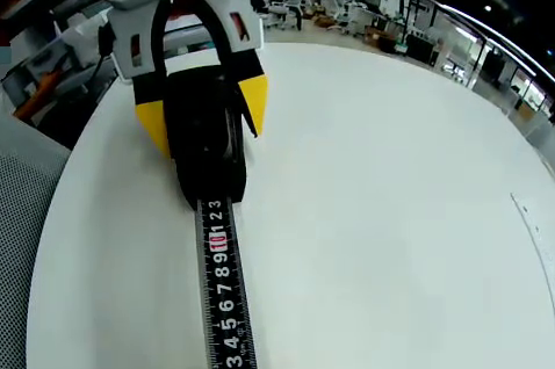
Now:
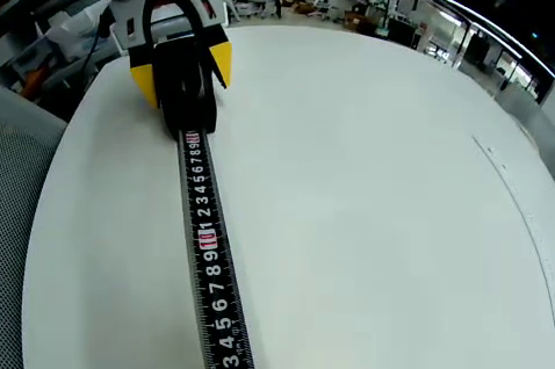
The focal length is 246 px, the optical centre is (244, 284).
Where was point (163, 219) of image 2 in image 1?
[179, 328]
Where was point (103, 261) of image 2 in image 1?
[113, 365]
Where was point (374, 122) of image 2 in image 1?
[423, 190]
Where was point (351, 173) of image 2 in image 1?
[398, 273]
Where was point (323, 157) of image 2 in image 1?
[370, 249]
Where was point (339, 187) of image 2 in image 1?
[385, 294]
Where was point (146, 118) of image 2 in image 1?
[158, 166]
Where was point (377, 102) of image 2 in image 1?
[424, 158]
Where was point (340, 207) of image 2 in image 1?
[383, 322]
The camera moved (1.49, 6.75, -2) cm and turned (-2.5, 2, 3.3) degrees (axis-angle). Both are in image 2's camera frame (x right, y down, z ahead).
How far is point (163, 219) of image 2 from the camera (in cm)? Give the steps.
Match in image 1: (179, 328)
Lens distortion: too large to triangulate
Depth ≈ 16.2 cm
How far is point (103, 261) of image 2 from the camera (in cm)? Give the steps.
Match in image 1: (113, 365)
Lens distortion: too large to triangulate
Depth ≈ 15.5 cm
